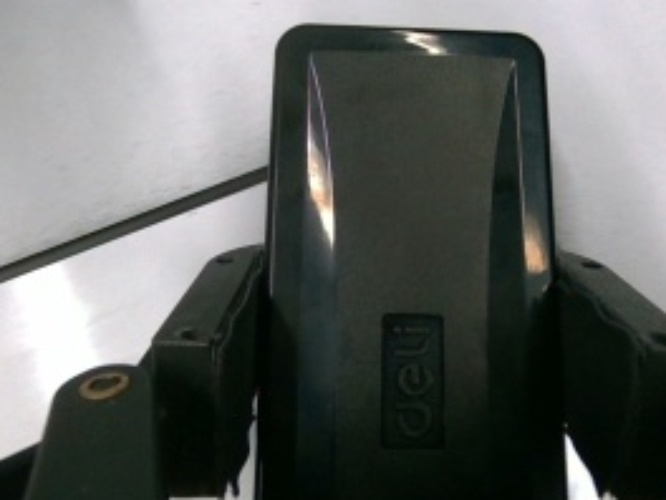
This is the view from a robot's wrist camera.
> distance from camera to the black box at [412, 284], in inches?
3.2 inches.
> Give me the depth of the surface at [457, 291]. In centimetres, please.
8.1 centimetres.
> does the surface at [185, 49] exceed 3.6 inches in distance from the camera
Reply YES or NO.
YES.
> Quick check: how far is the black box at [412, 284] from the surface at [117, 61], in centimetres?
9.3 centimetres.
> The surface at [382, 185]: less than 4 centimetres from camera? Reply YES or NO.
NO.
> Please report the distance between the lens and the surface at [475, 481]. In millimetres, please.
76 millimetres.
